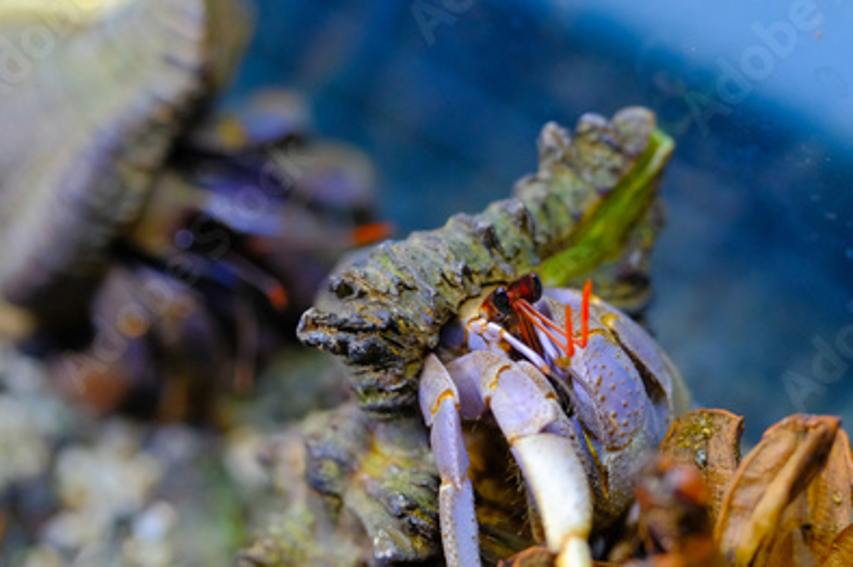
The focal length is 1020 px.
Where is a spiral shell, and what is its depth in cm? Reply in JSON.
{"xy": [492, 252], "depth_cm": 13.1}
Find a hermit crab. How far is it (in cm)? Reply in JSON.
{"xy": [503, 377], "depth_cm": 11.8}
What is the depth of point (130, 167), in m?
0.176
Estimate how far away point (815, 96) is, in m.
0.139
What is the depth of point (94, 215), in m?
0.177
